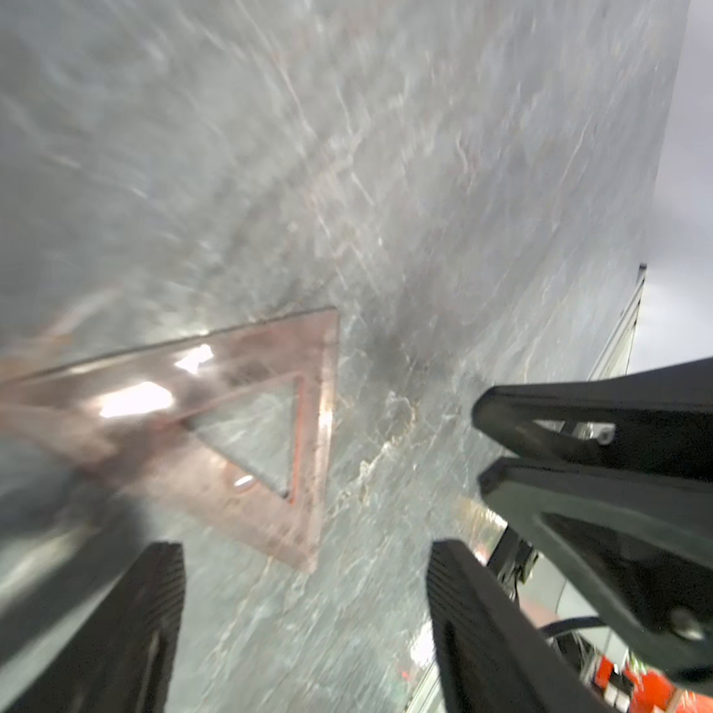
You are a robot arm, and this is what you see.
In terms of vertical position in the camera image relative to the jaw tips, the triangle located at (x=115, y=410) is further up.
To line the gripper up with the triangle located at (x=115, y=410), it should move 0.036m to the left and 0.033m up.
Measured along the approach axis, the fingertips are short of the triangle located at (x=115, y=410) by 0.008m.
